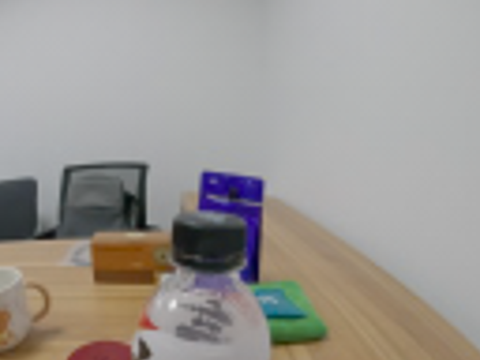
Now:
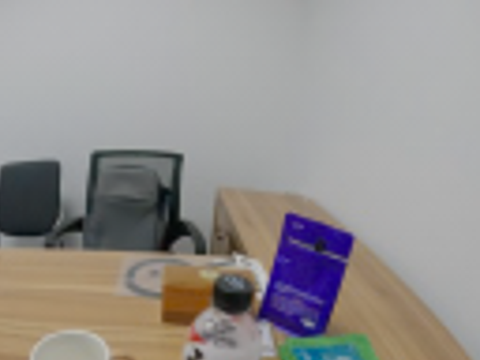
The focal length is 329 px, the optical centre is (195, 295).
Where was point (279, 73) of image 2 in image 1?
[239, 81]
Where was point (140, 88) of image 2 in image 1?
[109, 106]
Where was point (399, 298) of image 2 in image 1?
[350, 263]
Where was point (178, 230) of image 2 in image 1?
hidden
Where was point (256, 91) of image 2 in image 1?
[219, 101]
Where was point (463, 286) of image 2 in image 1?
[417, 241]
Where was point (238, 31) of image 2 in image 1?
[198, 45]
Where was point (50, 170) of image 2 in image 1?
[28, 187]
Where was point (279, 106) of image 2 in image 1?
[241, 114]
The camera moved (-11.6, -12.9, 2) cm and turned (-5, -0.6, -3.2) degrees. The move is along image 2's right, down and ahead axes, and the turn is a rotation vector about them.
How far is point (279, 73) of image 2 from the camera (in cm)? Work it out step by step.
Match in image 1: (239, 81)
Lens distortion: too large to triangulate
Depth: about 143.6 cm
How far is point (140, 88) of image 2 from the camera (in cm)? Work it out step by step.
Match in image 1: (109, 106)
Lens distortion: too large to triangulate
Depth: about 144.1 cm
